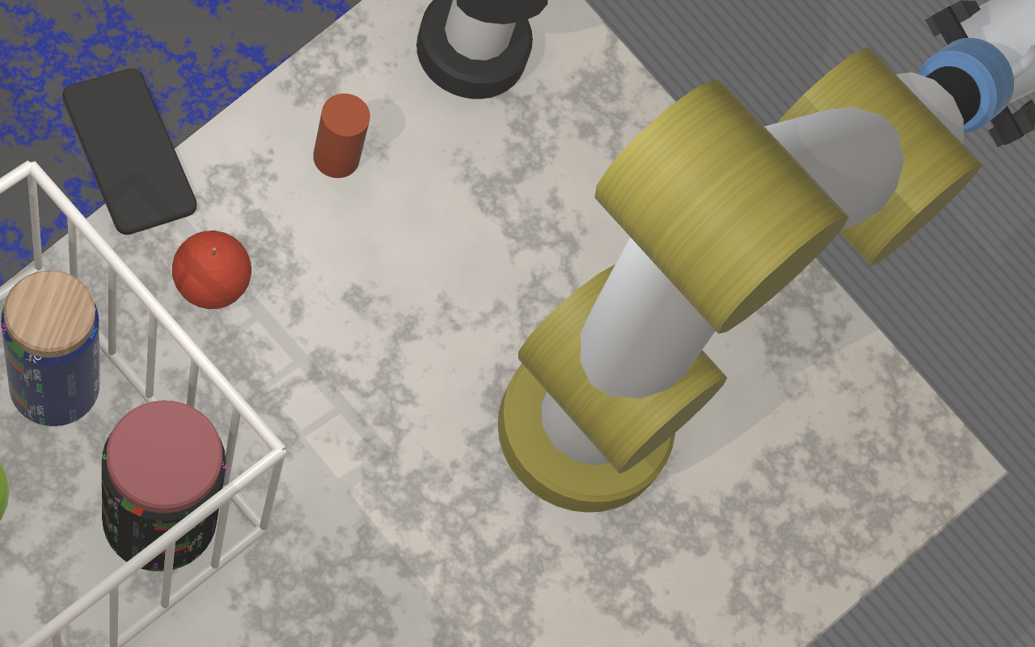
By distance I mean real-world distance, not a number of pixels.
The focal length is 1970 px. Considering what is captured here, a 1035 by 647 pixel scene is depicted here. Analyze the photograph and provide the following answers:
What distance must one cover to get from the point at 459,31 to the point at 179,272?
0.322 m

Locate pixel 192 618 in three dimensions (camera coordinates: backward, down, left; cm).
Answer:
(-149.5, 22.4, 24.7)

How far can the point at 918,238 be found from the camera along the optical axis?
2730mm

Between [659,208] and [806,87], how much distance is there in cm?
165.1

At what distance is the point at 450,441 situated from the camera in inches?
62.62

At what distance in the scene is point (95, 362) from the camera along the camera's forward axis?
1472mm

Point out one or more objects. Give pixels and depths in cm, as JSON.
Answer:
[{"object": "cylinder", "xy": [341, 135], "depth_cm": 159.7}]

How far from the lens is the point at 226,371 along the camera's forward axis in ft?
5.177

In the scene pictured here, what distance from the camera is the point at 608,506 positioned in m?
1.578

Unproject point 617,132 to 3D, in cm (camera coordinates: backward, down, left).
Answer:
(-173.5, -16.9, -8.8)

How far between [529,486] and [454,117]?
13.47 inches

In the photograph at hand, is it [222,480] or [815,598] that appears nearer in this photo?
[222,480]

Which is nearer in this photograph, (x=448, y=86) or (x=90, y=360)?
(x=90, y=360)

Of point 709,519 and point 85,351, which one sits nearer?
point 85,351

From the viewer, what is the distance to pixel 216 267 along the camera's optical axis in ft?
5.085

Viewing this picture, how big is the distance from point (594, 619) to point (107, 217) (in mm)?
512

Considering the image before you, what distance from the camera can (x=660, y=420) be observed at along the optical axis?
1428mm

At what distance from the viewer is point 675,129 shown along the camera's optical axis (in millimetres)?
1192
